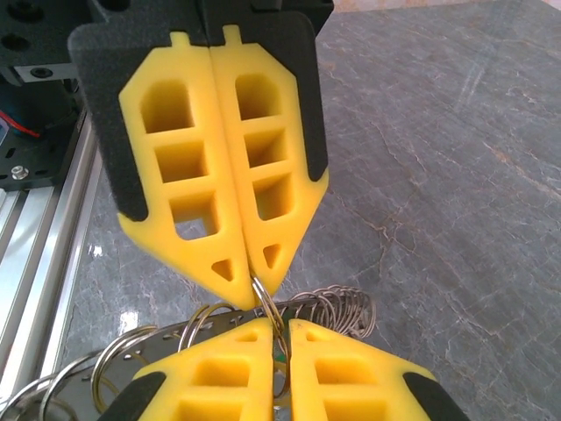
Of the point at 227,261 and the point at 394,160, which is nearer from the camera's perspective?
the point at 227,261

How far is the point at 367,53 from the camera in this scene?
1.576ft

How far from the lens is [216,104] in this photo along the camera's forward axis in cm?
7.5

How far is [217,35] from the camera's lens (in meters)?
0.074

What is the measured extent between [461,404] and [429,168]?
205 mm

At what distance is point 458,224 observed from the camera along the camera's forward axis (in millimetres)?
286

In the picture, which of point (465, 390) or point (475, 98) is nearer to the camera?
point (465, 390)

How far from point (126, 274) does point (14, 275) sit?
0.088 m

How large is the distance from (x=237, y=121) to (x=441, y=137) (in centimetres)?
33.9

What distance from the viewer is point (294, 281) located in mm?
255

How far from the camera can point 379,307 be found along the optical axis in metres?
0.241

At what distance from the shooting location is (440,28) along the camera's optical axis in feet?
1.754

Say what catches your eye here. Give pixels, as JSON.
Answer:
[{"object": "ring", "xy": [273, 309]}]

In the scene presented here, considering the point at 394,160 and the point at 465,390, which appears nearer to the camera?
the point at 465,390

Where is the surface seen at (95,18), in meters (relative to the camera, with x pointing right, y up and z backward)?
(-0.039, 0.040, -0.071)

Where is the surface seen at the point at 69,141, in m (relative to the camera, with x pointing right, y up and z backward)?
(-0.218, 0.067, -0.345)

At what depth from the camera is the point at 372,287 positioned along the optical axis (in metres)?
0.251
